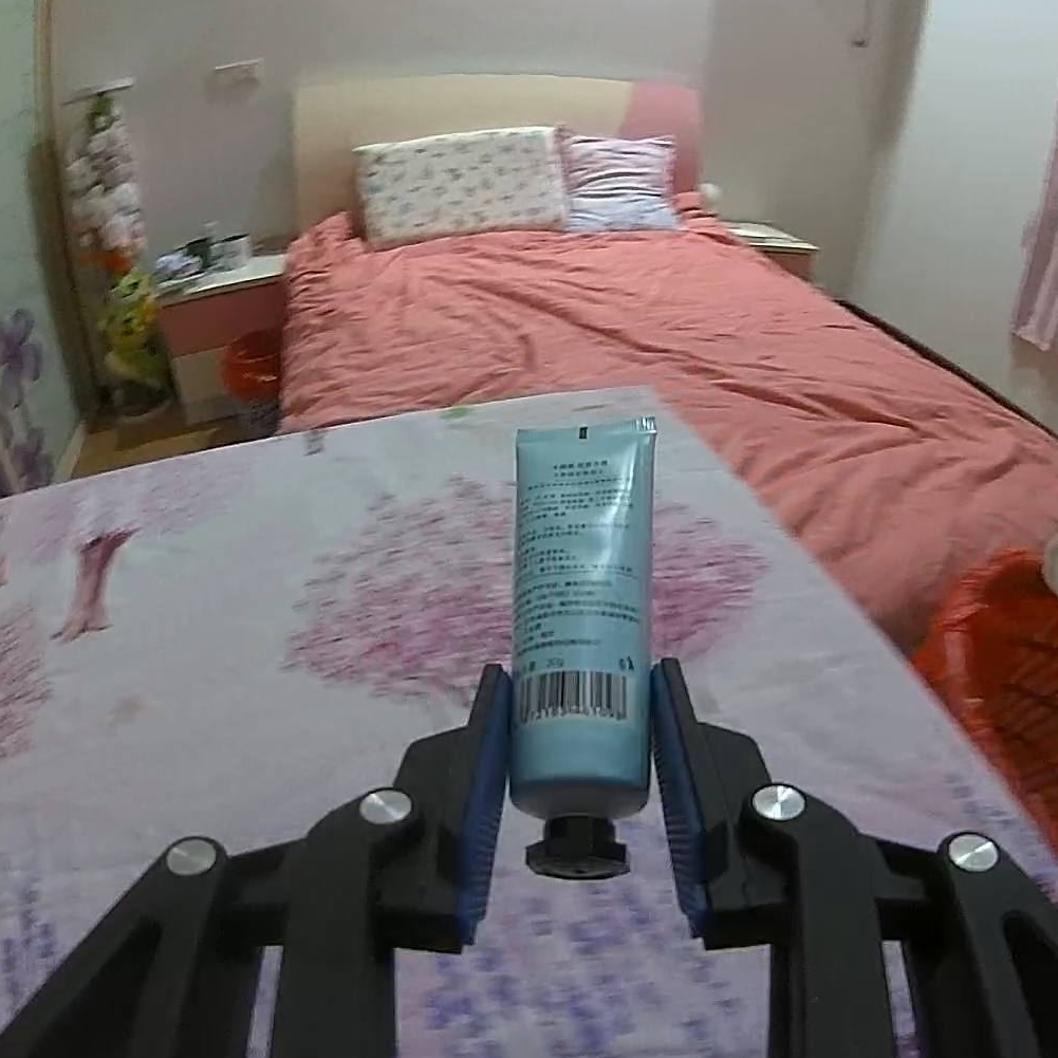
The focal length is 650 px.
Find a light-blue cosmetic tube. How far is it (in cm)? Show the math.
Location: (583, 600)
Edges: (512, 617), (651, 619)
Apparent size = sqrt((651 - 512)^2 + (619 - 617)^2) = 139 px
True size: about 2.5 cm
Depth = focal length * true size / apparent size = 650 * 2.5 / 139 = 11.7 cm
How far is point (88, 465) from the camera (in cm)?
160.6
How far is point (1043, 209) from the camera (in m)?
1.780
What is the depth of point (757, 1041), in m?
0.164
